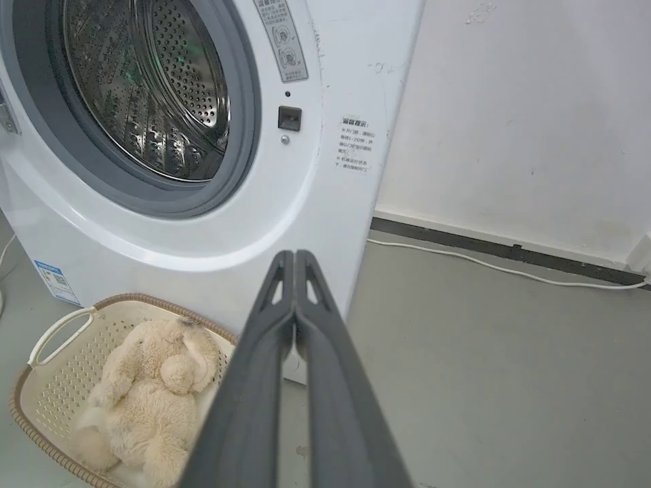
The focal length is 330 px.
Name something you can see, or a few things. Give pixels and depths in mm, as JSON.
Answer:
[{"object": "dark skirting strip", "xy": [523, 254], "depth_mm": 920}]

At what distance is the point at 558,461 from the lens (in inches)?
22.64

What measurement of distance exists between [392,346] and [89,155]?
64.5 cm

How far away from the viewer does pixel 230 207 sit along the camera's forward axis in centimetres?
40.3

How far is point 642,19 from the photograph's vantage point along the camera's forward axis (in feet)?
1.961

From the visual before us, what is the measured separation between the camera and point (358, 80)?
26.8 centimetres

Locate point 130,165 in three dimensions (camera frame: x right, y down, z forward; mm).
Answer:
(-309, -125, 490)

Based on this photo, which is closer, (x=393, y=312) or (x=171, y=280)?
(x=171, y=280)

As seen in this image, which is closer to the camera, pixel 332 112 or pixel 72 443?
pixel 332 112

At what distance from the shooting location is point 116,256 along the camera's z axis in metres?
0.491

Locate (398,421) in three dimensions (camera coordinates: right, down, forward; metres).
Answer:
(0.123, 0.306, 0.589)

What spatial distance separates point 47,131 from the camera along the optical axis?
396 mm

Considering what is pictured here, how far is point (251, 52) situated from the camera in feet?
0.963

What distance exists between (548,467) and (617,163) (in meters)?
0.621

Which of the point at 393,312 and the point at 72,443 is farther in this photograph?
the point at 393,312

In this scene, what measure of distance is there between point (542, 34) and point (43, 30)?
32.01 inches

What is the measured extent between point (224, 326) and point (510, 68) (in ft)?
2.410

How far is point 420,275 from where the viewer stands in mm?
874
